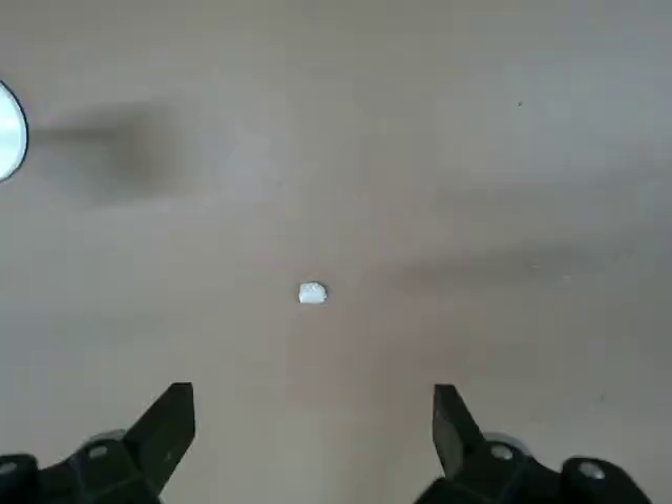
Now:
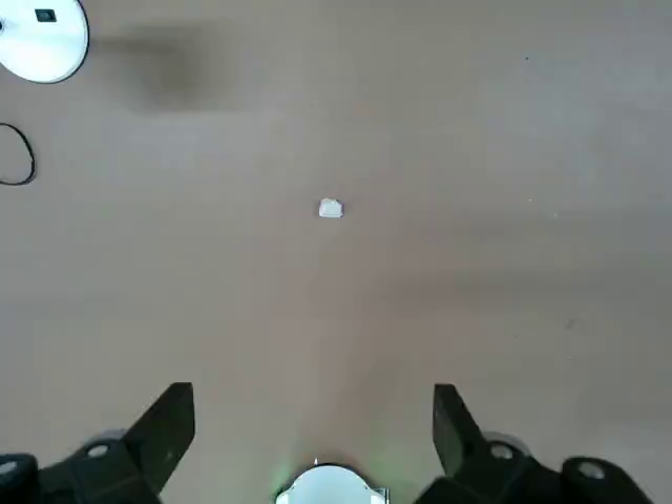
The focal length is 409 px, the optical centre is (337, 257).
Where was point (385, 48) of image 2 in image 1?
[357, 113]
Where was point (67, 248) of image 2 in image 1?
[29, 353]
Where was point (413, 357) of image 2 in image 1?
[421, 449]
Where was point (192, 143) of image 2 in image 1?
[153, 233]
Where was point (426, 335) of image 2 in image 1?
hidden
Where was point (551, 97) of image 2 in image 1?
[554, 149]
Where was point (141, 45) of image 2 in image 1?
[88, 133]
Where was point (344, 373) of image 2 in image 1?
[345, 471]
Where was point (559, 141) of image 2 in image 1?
[567, 198]
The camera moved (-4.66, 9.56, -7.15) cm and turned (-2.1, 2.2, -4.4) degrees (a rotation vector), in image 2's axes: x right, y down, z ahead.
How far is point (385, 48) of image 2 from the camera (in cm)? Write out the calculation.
Match in image 1: (357, 113)
Lens distortion: small
With the camera's turn undone = (357, 113) rotated by (2.1, -2.2, 4.4) degrees = (353, 98)
Parallax in y = 98 - 48 = 50 px
Pixels from centre = 98 - 257 = -159 px
Depth = (focal length * move down - pixels from centre * move ahead) / parallax = (409 * 9.56 - (-159) * (-7.15)) / 50 = (3910.04 - 1136.85) / 50 = 2773.19 / 50 = 55.5 cm
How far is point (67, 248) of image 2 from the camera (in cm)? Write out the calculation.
Match in image 1: (29, 353)
Lens distortion: small
With the camera's turn undone = (29, 353) rotated by (2.1, -2.2, 4.4) degrees = (0, 315)
Parallax in x = 0 - 67 = -67 px
Pixels from centre = 0 - 337 = -337 px
Depth = (focal length * move right - pixels from centre * move ahead) / parallax = (409 * (-4.66) - (-337) * (-7.15)) / (-67) = (-1905.94 - 2409.55) / (-67) = -4315.49 / (-67) = 64.4 cm
